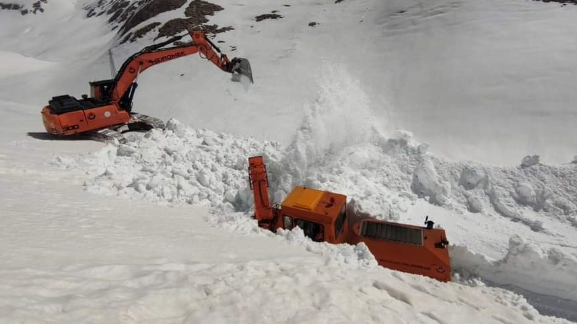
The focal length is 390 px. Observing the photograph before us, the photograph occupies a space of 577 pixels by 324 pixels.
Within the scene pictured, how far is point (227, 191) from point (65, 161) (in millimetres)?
4137

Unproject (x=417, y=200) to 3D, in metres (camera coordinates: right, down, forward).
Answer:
(2.88, 0.86, 8.96)

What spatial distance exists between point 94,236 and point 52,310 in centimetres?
238

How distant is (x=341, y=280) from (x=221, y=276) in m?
1.50

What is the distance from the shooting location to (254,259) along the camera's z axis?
539 centimetres

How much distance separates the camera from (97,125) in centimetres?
1202

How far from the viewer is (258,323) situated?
3.90 metres

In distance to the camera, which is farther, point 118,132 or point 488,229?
point 118,132

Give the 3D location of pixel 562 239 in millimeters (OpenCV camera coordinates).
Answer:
(5368, 1517, 7969)

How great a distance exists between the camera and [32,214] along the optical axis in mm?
5989

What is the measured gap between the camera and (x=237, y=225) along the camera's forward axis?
23.6 ft

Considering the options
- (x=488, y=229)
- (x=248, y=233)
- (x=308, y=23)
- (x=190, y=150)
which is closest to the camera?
(x=248, y=233)

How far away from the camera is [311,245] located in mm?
6299

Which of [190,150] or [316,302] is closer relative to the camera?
[316,302]

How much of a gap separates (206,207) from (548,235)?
689 centimetres

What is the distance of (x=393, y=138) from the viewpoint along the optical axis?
10049 millimetres

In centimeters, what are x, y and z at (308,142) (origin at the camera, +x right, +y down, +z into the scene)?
(46, -48, 944)

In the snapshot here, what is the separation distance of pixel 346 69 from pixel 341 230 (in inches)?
576

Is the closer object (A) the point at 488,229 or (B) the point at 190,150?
(A) the point at 488,229

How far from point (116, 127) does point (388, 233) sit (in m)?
9.76

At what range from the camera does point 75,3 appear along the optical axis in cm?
7004

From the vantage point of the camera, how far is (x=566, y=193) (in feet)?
28.4

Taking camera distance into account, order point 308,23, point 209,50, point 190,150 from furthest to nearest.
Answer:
point 308,23
point 209,50
point 190,150
